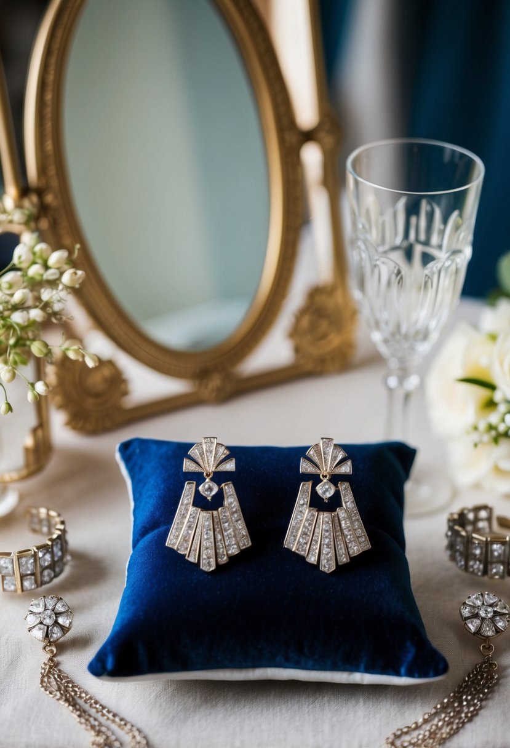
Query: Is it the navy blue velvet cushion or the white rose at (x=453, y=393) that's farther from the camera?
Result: The white rose
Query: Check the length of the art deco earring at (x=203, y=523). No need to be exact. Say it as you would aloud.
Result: Five centimetres
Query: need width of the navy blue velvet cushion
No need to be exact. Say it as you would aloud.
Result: Ten centimetres
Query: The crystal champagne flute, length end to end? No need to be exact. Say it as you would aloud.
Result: Seventeen centimetres
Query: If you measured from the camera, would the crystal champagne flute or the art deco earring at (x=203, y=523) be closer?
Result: The art deco earring
